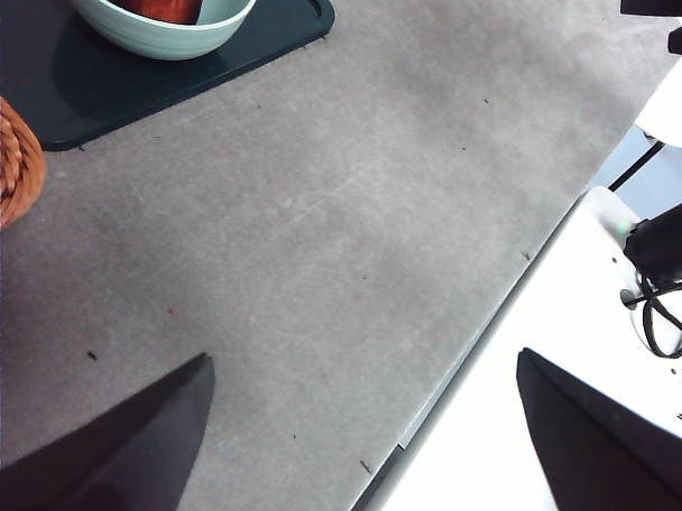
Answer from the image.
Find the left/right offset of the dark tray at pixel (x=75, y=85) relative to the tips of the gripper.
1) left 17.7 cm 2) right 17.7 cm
1)
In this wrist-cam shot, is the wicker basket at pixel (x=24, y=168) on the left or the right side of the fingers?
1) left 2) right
1)
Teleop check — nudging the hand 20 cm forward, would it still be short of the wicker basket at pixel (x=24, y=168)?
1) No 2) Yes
1)
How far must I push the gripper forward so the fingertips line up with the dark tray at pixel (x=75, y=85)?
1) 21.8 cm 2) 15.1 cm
1)
